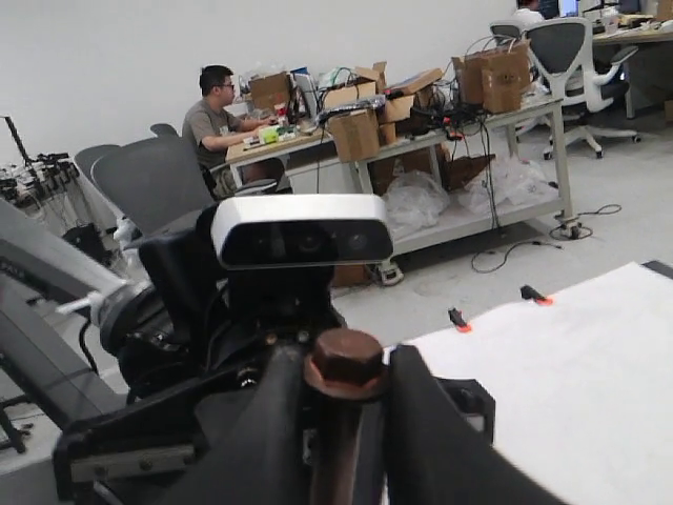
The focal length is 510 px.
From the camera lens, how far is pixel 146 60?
3.583 metres

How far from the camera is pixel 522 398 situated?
0.590 m

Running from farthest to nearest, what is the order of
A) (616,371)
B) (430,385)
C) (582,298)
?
(582,298)
(616,371)
(430,385)

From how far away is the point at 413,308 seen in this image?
2318mm

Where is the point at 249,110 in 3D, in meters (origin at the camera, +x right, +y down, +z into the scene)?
(-0.670, -0.861, 3.764)

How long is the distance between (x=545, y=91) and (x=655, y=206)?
0.808 m

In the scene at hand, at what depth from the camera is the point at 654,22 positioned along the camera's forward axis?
3.517m

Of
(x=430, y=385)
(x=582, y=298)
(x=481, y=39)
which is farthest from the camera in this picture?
(x=481, y=39)

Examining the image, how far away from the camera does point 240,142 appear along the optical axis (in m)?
3.084

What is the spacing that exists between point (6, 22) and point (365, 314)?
301.0 cm

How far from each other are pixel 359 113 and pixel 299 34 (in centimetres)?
184.5

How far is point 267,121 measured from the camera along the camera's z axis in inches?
133.48

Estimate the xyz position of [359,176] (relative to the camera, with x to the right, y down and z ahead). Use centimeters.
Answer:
(8.1, -24.7, 239.3)

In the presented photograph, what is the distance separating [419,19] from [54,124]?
2.710 m

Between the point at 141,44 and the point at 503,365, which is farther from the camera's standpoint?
the point at 141,44

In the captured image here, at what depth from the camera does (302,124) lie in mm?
3189

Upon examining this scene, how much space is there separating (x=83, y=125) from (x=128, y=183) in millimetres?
1832

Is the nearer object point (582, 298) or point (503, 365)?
point (503, 365)

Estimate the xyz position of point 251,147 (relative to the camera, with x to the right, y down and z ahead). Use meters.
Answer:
(-0.496, -0.450, 2.850)

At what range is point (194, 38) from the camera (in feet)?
11.827

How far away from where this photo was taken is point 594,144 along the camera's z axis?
11.760 ft

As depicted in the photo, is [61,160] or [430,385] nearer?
[430,385]

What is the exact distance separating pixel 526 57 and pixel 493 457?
2581 mm
